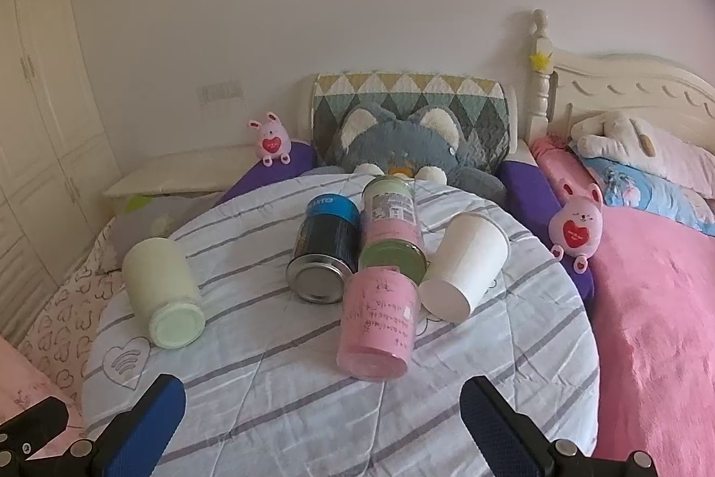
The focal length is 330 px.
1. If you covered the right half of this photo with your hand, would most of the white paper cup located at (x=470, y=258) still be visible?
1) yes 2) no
2
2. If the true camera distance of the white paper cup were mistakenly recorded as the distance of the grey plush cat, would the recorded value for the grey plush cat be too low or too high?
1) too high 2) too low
2
